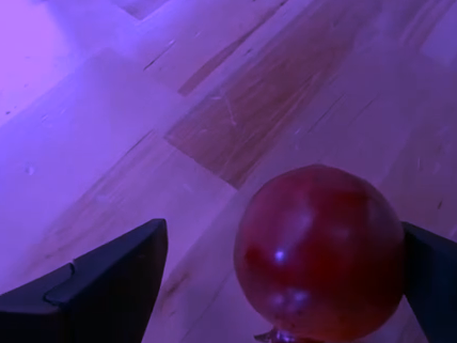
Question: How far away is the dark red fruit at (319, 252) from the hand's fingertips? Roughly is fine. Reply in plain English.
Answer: 27 millimeters away.

